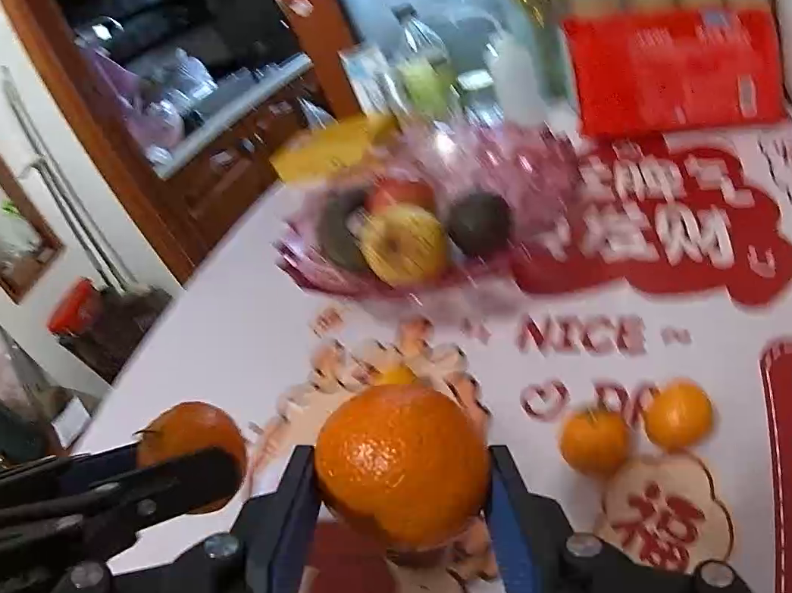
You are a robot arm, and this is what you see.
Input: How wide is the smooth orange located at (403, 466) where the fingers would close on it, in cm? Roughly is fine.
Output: 5
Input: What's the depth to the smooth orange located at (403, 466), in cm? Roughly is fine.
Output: 10
